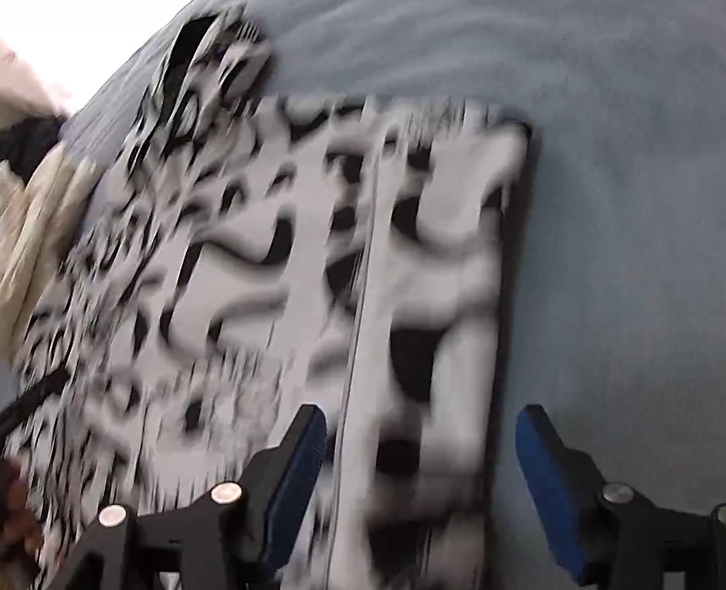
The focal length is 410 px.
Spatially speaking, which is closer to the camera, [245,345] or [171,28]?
[245,345]

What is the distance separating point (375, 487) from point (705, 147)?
0.21 meters

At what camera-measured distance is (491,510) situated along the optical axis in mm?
133

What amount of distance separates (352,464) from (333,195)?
0.15 m

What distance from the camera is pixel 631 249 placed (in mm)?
140

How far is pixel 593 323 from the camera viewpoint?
5.47 inches

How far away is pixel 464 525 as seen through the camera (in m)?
0.13

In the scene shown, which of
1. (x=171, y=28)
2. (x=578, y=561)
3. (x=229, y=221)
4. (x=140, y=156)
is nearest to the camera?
(x=578, y=561)

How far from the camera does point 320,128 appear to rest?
278 mm

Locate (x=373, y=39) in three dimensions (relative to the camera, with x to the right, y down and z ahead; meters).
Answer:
(0.002, -0.215, 0.299)

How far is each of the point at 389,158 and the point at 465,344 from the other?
4.89 inches

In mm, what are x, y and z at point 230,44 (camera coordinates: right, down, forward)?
(-156, -274, 378)

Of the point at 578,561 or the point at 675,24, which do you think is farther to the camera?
the point at 675,24

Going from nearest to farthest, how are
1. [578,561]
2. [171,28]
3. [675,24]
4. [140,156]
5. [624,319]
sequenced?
1. [578,561]
2. [624,319]
3. [675,24]
4. [140,156]
5. [171,28]

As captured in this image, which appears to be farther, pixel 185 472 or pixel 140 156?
pixel 140 156

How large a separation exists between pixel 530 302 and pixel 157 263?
0.29 meters

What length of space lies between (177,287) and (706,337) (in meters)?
0.32

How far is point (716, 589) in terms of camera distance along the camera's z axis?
0.119 ft

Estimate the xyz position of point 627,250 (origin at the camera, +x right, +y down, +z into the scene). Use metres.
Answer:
(0.106, -0.019, 0.141)

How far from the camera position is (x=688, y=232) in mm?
128

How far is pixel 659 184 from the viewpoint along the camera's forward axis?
14.1cm

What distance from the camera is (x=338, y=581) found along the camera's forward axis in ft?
0.44

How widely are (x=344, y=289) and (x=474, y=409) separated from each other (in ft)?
0.30
